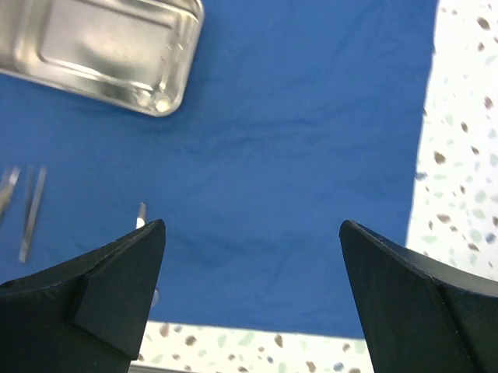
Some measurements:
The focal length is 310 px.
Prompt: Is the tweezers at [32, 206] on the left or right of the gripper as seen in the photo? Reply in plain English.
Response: Aligning the TCP with the tweezers at [32, 206] requires a shift to the left.

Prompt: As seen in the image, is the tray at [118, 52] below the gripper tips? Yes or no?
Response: No.

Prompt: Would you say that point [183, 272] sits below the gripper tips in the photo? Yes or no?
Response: Yes.

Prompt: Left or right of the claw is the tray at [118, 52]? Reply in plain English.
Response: Measured against the claw, the tray at [118, 52] lies left.

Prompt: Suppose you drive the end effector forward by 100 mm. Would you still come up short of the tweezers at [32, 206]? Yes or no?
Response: Yes.

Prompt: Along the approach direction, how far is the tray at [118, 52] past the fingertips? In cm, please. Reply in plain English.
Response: To be level with the tray at [118, 52], the gripper must still advance 31.9 cm.

